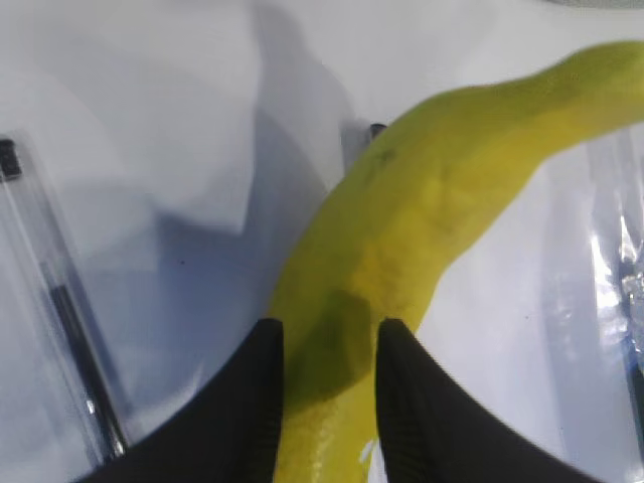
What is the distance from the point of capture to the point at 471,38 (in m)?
0.188

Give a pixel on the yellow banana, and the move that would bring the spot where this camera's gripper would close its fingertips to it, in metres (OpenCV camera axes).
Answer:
[423, 221], offset (0.021, -0.032, -0.006)

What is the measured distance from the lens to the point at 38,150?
123mm

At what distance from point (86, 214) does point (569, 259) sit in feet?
0.609

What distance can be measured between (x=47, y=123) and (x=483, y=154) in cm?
10.5

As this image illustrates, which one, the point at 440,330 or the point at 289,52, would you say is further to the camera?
the point at 440,330

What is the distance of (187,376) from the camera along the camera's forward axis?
138 mm

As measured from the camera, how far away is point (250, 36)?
0.486 feet

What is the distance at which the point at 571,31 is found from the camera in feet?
0.704

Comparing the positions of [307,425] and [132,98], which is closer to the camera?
[307,425]

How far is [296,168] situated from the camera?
0.506 feet

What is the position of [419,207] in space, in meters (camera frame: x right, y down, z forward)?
(0.022, -0.004, 0.114)

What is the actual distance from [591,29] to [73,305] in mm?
231

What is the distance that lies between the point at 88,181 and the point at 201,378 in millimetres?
61

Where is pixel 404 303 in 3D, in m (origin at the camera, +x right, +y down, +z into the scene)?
(0.019, 0.018, 0.116)

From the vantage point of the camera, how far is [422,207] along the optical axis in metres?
0.114

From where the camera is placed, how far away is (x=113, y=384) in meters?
0.129

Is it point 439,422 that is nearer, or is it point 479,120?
point 439,422
